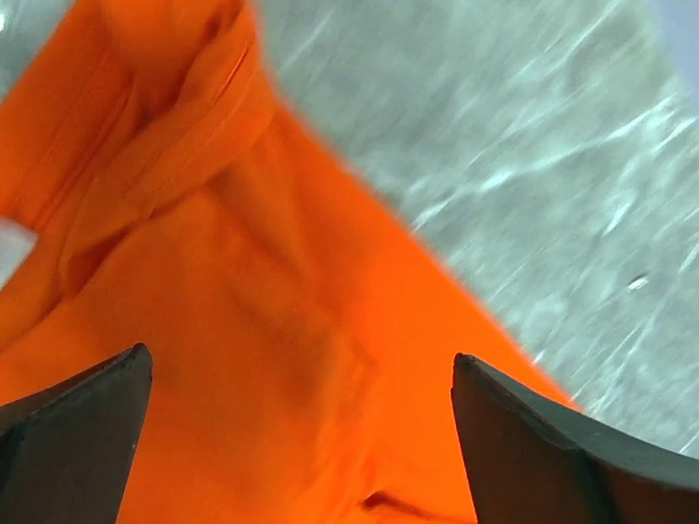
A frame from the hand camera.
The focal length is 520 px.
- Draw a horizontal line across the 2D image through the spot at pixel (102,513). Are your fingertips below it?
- no
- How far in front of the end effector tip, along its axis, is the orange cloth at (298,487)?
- 0.5 cm
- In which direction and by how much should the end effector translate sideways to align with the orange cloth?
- 0.5 cm to the left
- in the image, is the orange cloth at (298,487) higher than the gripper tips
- no
